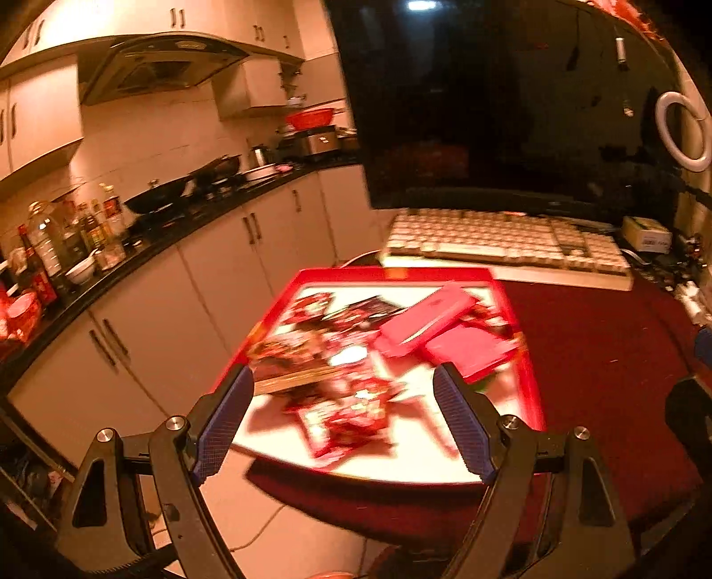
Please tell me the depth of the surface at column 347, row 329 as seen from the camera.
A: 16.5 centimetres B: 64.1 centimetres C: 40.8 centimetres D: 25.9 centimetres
D
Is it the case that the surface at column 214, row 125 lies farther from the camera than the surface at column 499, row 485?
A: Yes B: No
A
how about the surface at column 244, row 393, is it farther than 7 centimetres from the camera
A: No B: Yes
B
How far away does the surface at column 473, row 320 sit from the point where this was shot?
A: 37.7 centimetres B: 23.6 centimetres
B
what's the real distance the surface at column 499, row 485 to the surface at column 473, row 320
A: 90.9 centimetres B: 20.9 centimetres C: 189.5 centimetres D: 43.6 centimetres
B
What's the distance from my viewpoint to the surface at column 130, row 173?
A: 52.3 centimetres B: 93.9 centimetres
B
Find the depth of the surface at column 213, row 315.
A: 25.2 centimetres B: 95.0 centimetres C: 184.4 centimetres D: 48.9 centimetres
B
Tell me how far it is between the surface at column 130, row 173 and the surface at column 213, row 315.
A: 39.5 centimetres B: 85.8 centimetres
B
